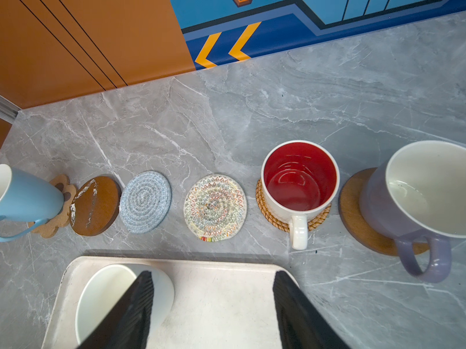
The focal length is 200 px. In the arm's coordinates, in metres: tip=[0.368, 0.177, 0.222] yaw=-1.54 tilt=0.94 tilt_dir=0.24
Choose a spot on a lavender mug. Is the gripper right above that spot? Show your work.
Lavender mug: at (431, 197)
Spot straight below the gripper: (254, 271)
Gap right in the image ≈ 0.216 m
Gap up in the image ≈ 0.074 m
Image right, in the arm's axes = (cos(yaw), sin(yaw)) = (cos(-1.54), sin(-1.54)) = (0.031, -1.000)
Image up, in the arm's axes = (-sin(yaw), cos(yaw)) = (1.000, 0.031)
Move = gap right · image right + gap up · image up = 0.216 · (0.031, -1.000) + 0.074 · (1.000, 0.031) = (0.081, -0.214) m
Target = tip + move = (0.368, 0.177) + (0.081, -0.214) = (0.449, -0.037) m
Length of the move = √(0.081² + (-0.214)²) = 0.229 m
Lined up (within 0.02 m)? 0.229 ≥ 0.02, so no
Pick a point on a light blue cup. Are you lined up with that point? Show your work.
Light blue cup: at (12, 195)
Spot straight below the gripper: (254, 271)
Gap right in the image ≈ -0.365 m
Gap up in the image ≈ 0.105 m
Image right, in the arm's axes = (cos(yaw), sin(yaw)) = (cos(-1.54), sin(-1.54)) = (0.031, -1.000)
Image up, in the arm's axes = (-sin(yaw), cos(yaw)) = (1.000, 0.031)
Move = gap right · image right + gap up · image up = -0.365 · (0.031, -1.000) + 0.105 · (1.000, 0.031) = (0.094, 0.368) m
Target = tip + move = (0.368, 0.177) + (0.094, 0.368) = (0.462, 0.545) m
Length of the move = √(0.094² + 0.368²) = 0.380 m
Lined up (within 0.02 m)? 0.380 ≥ 0.02, so no
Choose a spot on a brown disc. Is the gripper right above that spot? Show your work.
Brown disc: at (97, 198)
Spot straight below the gripper: (254, 271)
Gap right in the image ≈ -0.289 m
Gap up in the image ≈ 0.122 m
Image right, in the arm's axes = (cos(yaw), sin(yaw)) = (cos(-1.54), sin(-1.54)) = (0.031, -1.000)
Image up, in the arm's axes = (-sin(yaw), cos(yaw)) = (1.000, 0.031)
Move = gap right · image right + gap up · image up = -0.289 · (0.031, -1.000) + 0.122 · (1.000, 0.031) = (0.113, 0.293) m
Target = tip + move = (0.368, 0.177) + (0.113, 0.293) = (0.481, 0.470) m
Length of the move = √(0.113² + 0.293²) = 0.314 m
Lined up (within 0.02 m)? 0.314 ≥ 0.02, so no
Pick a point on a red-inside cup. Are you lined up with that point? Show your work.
Red-inside cup: at (301, 171)
Spot straight below the gripper: (254, 271)
Gap right in the image ≈ 0.083 m
Gap up in the image ≈ 0.128 m
Image right, in the arm's axes = (cos(yaw), sin(yaw)) = (cos(-1.54), sin(-1.54)) = (0.031, -1.000)
Image up, in the arm's axes = (-sin(yaw), cos(yaw)) = (1.000, 0.031)
Move = gap right · image right + gap up · image up = 0.083 · (0.031, -1.000) + 0.128 · (1.000, 0.031) = (0.131, -0.079) m
Target = tip + move = (0.368, 0.177) + (0.131, -0.079) = (0.499, 0.098) m
Length of the move = √(0.131² + (-0.079)²) = 0.153 m
Lined up (within 0.02 m)? 0.153 ≥ 0.02, so no
